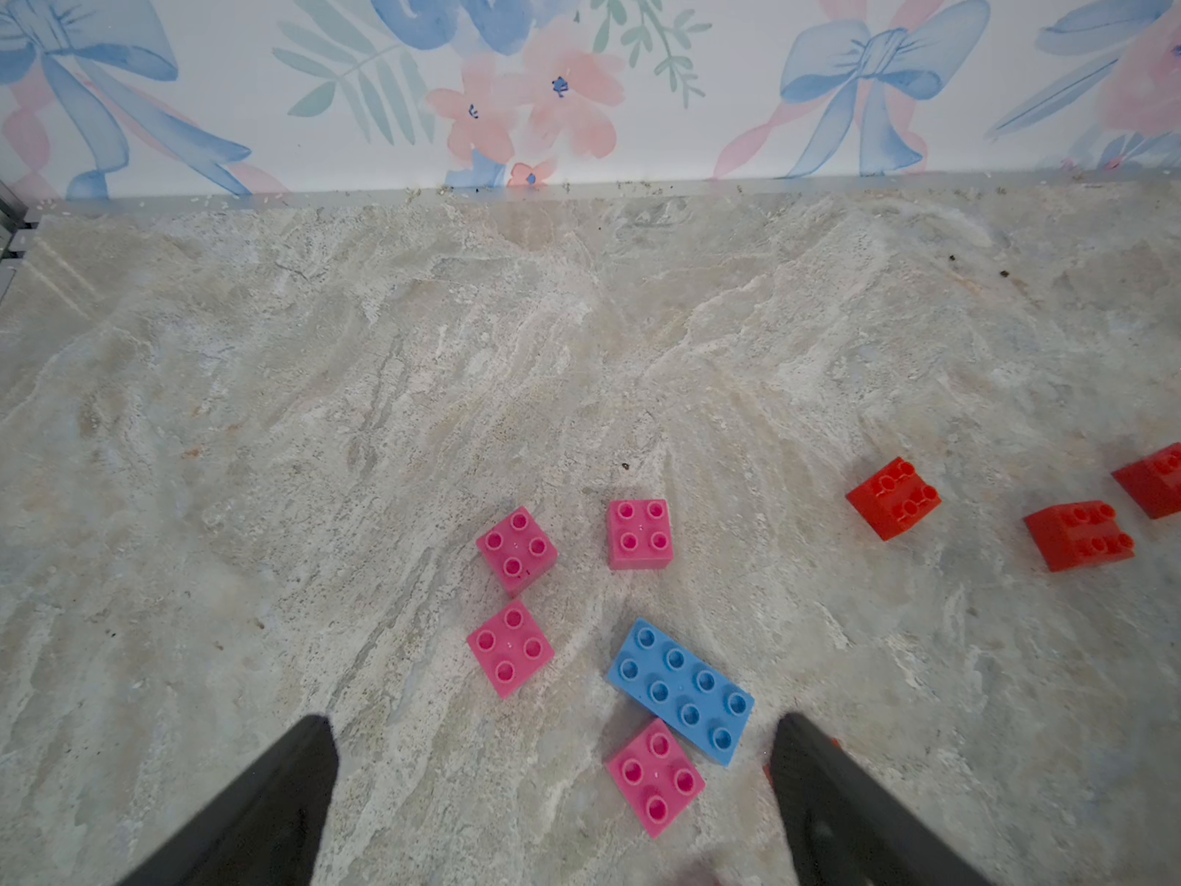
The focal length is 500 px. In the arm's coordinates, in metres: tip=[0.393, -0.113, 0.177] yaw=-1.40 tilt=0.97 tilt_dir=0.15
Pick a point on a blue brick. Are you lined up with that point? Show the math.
Blue brick: pixel (666, 678)
Going straight down, the gripper lands at: (544, 736)
Offset right in the picture ≈ 0.058 m
Offset up in the picture ≈ 0.023 m
Picture right, in the arm's axes = (cos(yaw), sin(yaw)) = (cos(-1.40), sin(-1.40)) = (0.170, -0.985)
Picture up, in the arm's axes = (-sin(yaw), cos(yaw)) = (0.985, 0.170)
Move = offset right × picture right + offset up × picture up = 0.058 × (0.170, -0.985) + 0.023 × (0.985, 0.170) = (0.033, -0.053) m
Target = tip + move = (0.393, -0.113) + (0.033, -0.053) = (0.426, -0.166) m
Length of the move = √(0.033² + (-0.053)²) = 0.062 m
Lined up (within 0.02 m)? 0.062 ≥ 0.02, so no
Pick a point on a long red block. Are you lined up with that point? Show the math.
Long red block: pixel (1079, 537)
Going straight down, the gripper lands at: (544, 736)
Offset right in the picture ≈ 0.296 m
Offset up in the picture ≈ 0.089 m
Picture right, in the arm's axes = (cos(yaw), sin(yaw)) = (cos(-1.40), sin(-1.40)) = (0.170, -0.985)
Picture up, in the arm's axes = (-sin(yaw), cos(yaw)) = (0.985, 0.170)
Move = offset right × picture right + offset up × picture up = 0.296 × (0.170, -0.985) + 0.089 × (0.985, 0.170) = (0.138, -0.276) m
Target = tip + move = (0.393, -0.113) + (0.138, -0.276) = (0.531, -0.389) m
Length of the move = √(0.138² + (-0.276)²) = 0.309 m
Lined up (within 0.02 m)? 0.309 ≥ 0.02, so no
